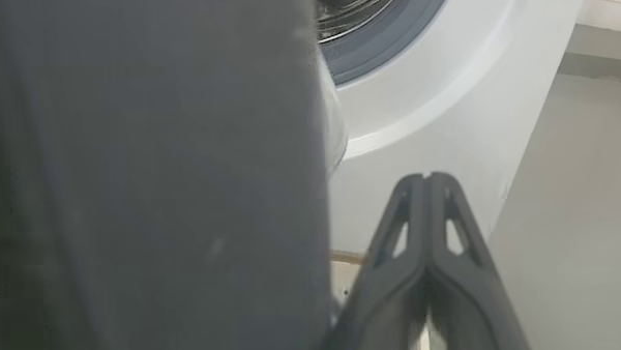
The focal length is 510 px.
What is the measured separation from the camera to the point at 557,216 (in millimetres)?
809

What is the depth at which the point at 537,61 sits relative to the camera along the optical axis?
0.454m

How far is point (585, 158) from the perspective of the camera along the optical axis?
36.89 inches

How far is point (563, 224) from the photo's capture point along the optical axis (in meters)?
0.798

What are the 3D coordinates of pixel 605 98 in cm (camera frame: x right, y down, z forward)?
(70.6, -17.3, 111.5)

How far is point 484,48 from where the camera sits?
18.01 inches

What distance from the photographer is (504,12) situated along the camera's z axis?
434 millimetres

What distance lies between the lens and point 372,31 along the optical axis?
1.505 feet

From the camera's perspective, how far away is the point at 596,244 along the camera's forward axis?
0.765 meters

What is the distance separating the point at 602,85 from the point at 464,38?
36.28 inches

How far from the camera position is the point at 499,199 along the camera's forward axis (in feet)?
1.901

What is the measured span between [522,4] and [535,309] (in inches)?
17.11

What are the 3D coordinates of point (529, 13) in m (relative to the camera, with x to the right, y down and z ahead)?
(0.193, -0.143, 0.419)

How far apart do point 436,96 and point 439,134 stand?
4.1 centimetres

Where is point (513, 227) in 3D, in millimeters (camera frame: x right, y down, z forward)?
(316, 88, 784)

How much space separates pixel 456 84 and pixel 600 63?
3.267 feet
